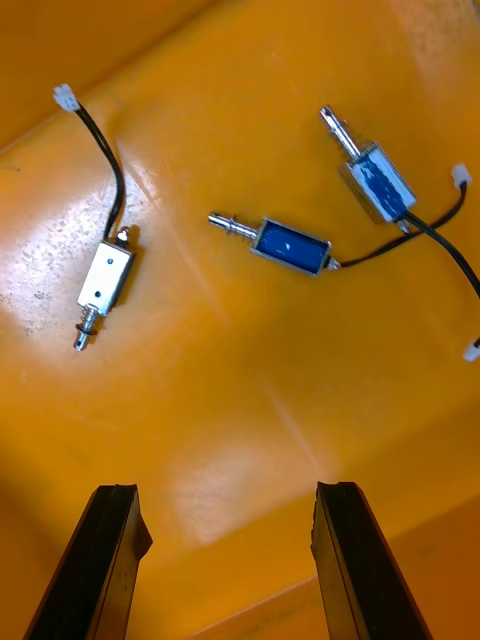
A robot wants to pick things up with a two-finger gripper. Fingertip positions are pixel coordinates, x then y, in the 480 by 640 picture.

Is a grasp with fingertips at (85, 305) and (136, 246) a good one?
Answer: No

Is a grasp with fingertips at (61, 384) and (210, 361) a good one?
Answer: No

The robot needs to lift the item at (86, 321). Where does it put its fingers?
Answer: [[67, 271], [143, 305]]

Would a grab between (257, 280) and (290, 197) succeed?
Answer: Yes

